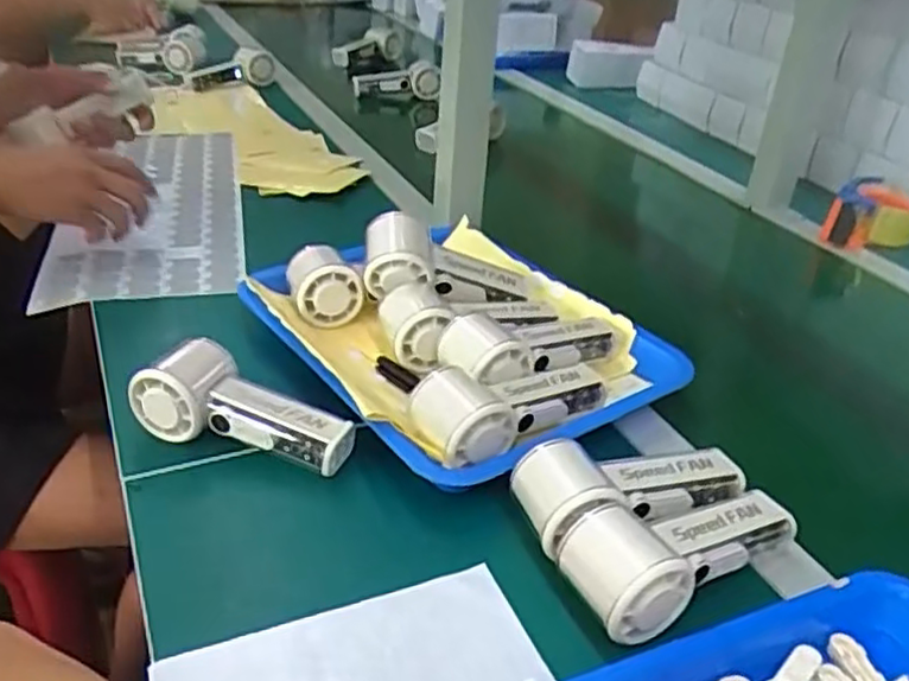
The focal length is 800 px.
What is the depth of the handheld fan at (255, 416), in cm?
55.6
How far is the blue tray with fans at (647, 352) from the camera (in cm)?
65.4
